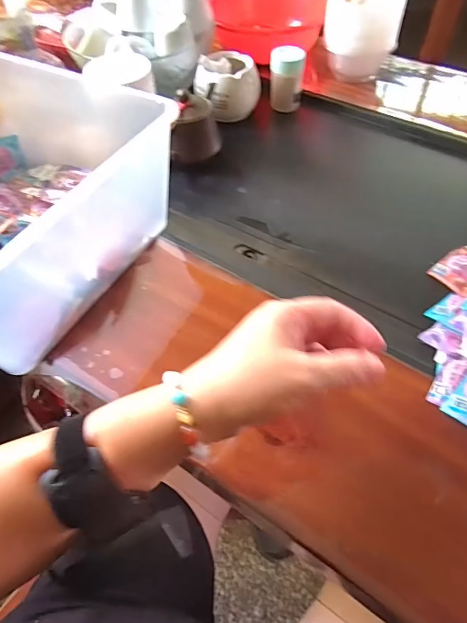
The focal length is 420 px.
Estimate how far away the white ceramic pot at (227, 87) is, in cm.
64.3
